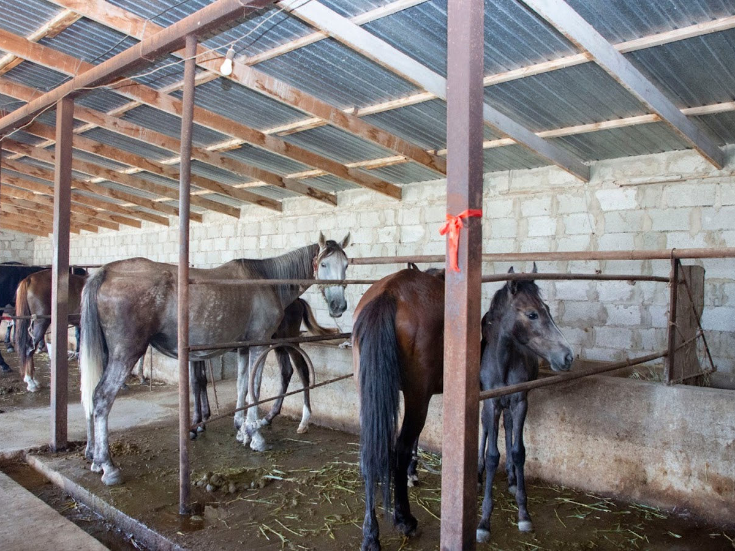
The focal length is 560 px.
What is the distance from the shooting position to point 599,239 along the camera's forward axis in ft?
20.3

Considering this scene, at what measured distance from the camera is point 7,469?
167 inches

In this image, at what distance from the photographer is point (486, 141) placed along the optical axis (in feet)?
19.6

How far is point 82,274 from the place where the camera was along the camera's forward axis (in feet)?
28.2

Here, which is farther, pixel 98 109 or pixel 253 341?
pixel 98 109

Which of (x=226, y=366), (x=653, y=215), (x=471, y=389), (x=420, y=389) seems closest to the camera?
(x=471, y=389)

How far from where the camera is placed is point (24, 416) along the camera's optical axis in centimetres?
564

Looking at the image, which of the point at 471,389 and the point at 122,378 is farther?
the point at 122,378

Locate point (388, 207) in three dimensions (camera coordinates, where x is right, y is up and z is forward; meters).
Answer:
(0.30, 1.00, 8.21)

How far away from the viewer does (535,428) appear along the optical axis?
4089 mm

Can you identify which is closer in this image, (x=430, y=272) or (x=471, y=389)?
(x=471, y=389)

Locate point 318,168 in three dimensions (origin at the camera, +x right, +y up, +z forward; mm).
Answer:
(-634, 1373, 7084)

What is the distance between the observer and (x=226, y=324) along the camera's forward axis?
4791 mm

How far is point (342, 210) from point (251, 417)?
186 inches

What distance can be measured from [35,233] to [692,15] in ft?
59.1

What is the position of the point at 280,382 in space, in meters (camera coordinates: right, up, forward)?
(-0.88, -1.09, 5.59)

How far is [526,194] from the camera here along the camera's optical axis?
6753 mm

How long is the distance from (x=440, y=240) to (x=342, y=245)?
221cm

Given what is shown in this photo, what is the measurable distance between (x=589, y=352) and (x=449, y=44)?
16.7 ft

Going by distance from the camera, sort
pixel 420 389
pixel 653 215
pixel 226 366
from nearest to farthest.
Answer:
pixel 420 389 < pixel 653 215 < pixel 226 366

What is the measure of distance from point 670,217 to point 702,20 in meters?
2.44

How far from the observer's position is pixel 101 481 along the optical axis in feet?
12.7

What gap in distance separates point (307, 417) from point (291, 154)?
3.24 m
